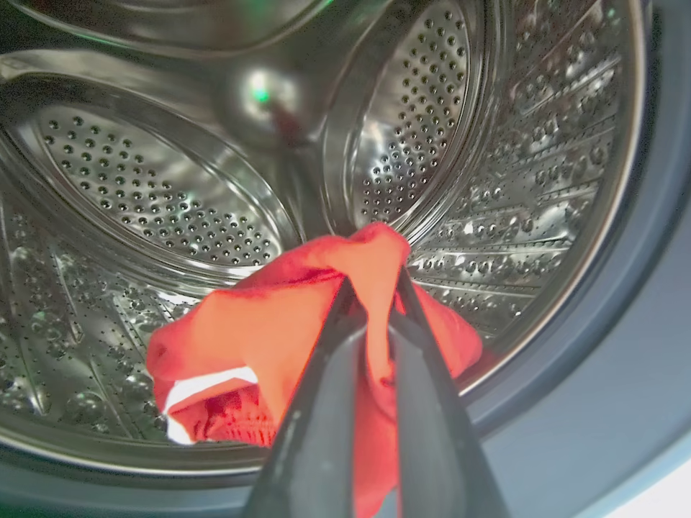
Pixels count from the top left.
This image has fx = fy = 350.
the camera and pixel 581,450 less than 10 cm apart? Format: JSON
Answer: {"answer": false}
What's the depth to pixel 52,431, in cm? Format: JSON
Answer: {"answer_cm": 18.2}
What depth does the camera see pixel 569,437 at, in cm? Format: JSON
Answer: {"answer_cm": 18.2}
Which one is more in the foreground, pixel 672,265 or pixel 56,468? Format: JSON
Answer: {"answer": "pixel 672,265"}
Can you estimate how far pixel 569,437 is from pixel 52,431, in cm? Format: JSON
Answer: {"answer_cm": 26.1}
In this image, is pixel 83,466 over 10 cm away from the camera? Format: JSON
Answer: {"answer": true}
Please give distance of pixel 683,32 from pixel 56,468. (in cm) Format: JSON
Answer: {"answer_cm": 30.8}
